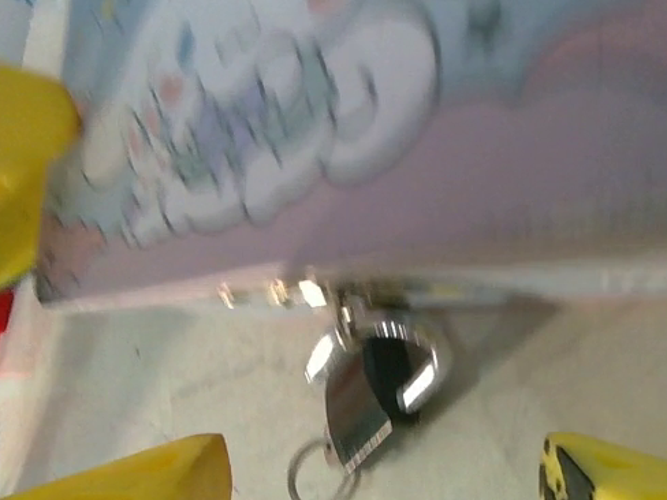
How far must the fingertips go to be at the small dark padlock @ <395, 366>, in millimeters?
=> about 43 mm
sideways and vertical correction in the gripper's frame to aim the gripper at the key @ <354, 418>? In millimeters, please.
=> left by 7 mm, then down by 24 mm
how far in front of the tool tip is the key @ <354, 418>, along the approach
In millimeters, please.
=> about 36 mm
